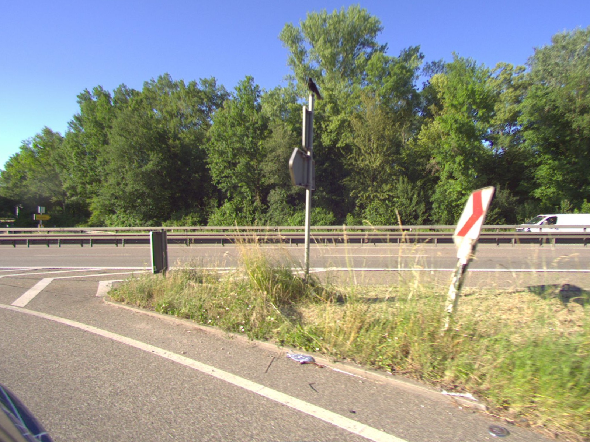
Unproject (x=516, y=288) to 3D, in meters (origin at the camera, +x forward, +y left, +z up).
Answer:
(7.48, -4.55, -1.35)

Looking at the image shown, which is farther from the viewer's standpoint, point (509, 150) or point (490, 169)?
point (490, 169)

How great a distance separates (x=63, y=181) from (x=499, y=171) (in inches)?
2362

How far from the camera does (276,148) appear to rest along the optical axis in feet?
128

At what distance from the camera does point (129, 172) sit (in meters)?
42.0

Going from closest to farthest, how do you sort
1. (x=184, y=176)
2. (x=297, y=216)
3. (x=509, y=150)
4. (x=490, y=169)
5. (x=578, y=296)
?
(x=578, y=296) < (x=297, y=216) < (x=509, y=150) < (x=490, y=169) < (x=184, y=176)

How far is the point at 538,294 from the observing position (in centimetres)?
655

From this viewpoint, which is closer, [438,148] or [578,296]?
[578,296]

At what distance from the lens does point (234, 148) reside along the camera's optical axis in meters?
38.7

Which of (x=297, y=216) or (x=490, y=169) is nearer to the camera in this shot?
(x=297, y=216)

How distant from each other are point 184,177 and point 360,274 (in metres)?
46.7

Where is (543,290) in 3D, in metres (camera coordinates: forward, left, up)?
(6.66, -4.57, -1.24)

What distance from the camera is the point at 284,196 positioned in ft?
128

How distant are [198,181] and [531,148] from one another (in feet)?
134

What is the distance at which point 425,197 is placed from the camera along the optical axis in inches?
1530

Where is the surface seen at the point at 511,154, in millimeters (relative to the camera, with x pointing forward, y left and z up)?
(44508, -26520, 7899)

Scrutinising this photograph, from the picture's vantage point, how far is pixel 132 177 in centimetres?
4212

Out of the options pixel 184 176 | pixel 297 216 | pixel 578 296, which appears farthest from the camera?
pixel 184 176

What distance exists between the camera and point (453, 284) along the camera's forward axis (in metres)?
7.97

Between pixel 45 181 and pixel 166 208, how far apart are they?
30.9 metres

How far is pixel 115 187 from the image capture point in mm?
47577

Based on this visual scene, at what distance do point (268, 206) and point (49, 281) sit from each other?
3905 centimetres

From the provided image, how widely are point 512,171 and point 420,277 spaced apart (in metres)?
48.4
